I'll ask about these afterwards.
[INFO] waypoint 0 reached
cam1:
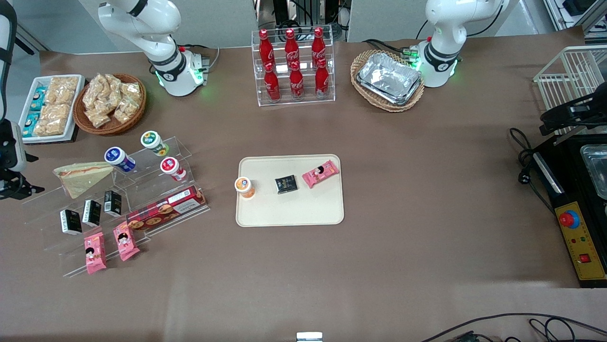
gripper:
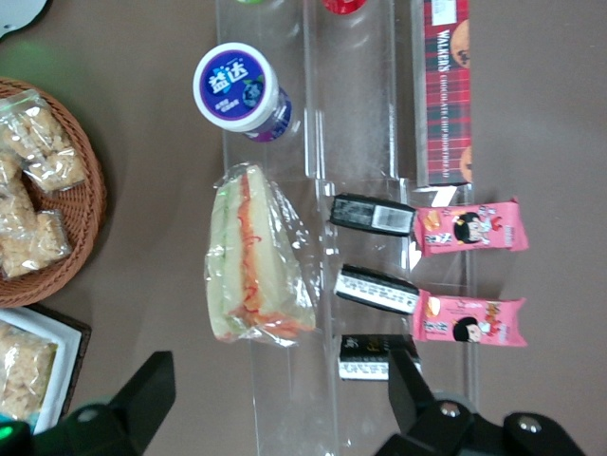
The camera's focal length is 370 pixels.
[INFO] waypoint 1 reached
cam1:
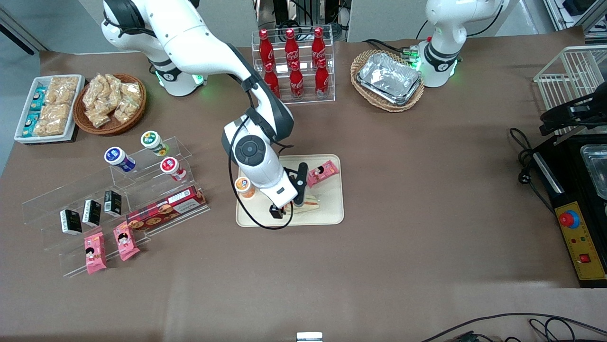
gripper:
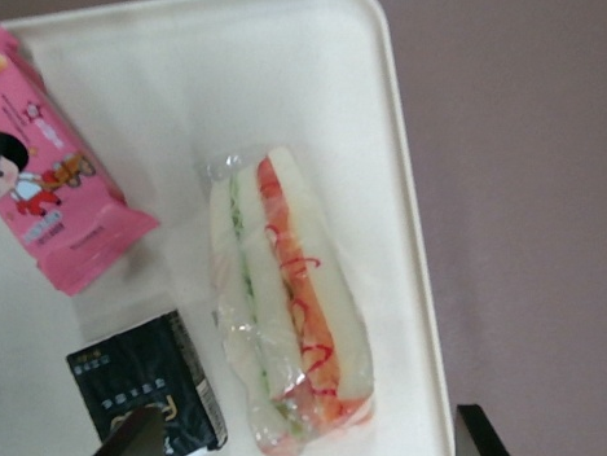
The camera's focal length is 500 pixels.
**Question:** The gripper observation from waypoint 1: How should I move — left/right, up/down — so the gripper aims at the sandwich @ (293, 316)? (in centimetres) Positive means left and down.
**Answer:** 1.2, -1.3

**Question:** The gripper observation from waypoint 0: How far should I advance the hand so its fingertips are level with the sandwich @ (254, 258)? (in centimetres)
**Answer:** 9.9

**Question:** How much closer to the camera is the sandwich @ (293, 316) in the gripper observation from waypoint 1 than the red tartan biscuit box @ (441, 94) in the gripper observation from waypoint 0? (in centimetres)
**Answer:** 12.4

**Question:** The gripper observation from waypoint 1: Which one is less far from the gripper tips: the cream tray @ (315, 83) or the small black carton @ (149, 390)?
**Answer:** small black carton

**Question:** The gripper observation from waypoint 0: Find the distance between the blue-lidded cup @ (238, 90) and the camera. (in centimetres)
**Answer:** 23.6

